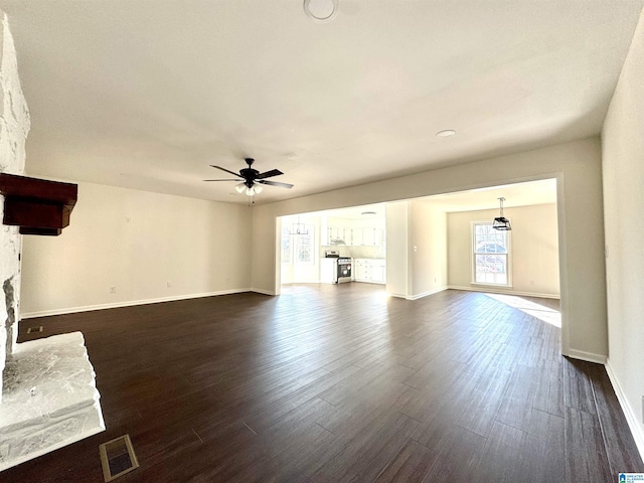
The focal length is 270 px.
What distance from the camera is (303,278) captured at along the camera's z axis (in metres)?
10.1

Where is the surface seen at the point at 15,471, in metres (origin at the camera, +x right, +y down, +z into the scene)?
(-1.76, 1.32, 1.54)

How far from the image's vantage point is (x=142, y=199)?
19.8 ft

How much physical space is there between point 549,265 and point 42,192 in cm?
948

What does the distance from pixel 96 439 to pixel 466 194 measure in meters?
6.78

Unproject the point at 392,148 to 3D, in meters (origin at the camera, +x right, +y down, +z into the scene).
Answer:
(0.91, -1.19, 3.42)

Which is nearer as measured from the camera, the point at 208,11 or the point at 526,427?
the point at 208,11

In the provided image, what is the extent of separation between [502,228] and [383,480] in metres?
7.22

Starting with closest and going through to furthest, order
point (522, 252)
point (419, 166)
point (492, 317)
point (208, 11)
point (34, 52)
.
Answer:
1. point (208, 11)
2. point (34, 52)
3. point (419, 166)
4. point (492, 317)
5. point (522, 252)

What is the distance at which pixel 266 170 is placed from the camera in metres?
4.40

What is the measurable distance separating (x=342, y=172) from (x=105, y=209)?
16.3 ft

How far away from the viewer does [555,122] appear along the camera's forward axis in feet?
8.91

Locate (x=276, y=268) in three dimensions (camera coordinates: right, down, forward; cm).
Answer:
(-127, 74, 740)

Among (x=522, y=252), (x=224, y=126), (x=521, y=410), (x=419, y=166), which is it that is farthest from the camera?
(x=522, y=252)

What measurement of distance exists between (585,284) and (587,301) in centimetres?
20

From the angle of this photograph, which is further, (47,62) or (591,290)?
(591,290)

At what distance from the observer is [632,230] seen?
6.24ft

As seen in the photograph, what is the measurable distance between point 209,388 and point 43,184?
199 centimetres

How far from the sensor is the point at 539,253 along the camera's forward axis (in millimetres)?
7211

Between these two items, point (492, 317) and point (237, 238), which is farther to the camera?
point (237, 238)

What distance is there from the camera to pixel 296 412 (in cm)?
207

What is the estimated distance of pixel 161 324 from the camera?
4445 millimetres

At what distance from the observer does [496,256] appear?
312 inches
